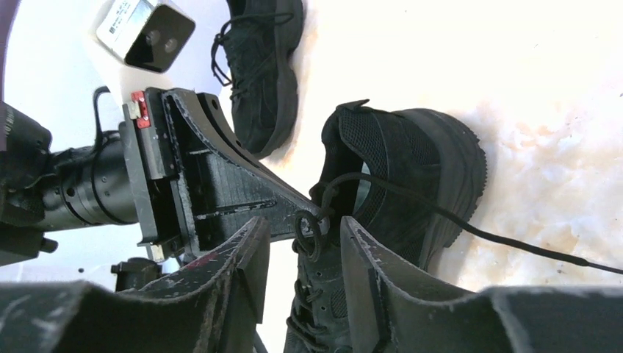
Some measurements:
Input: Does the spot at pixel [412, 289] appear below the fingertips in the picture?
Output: Yes.
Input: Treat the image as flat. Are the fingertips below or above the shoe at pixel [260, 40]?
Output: Below.
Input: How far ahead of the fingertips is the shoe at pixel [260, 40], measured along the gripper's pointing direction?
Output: 35.3cm.
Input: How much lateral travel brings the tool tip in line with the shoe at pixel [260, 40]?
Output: 6.7cm to the left.
